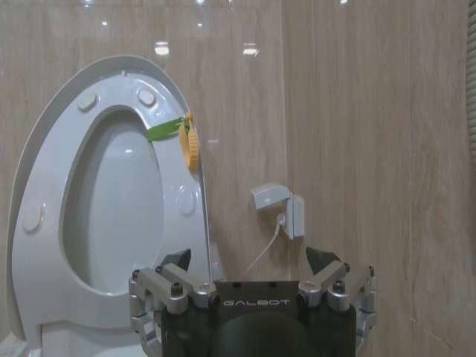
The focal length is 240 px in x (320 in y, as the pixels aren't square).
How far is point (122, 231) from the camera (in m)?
0.523
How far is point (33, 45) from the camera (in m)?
0.731
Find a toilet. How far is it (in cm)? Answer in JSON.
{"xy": [108, 201], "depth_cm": 52.7}
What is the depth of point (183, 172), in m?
0.479
